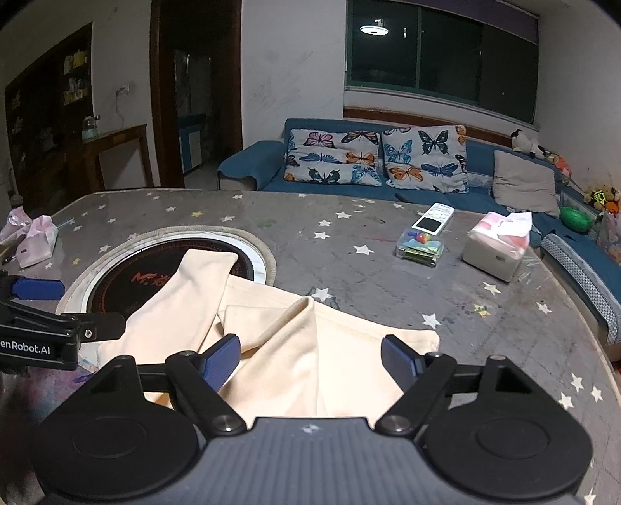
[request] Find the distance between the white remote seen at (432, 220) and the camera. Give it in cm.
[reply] 48.2 centimeters.
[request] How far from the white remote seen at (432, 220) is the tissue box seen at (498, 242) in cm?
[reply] 15.4 centimeters.
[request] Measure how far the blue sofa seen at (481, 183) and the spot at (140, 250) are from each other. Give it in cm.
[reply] 218.8 centimeters.
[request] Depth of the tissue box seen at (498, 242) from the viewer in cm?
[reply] 34.5 centimeters.
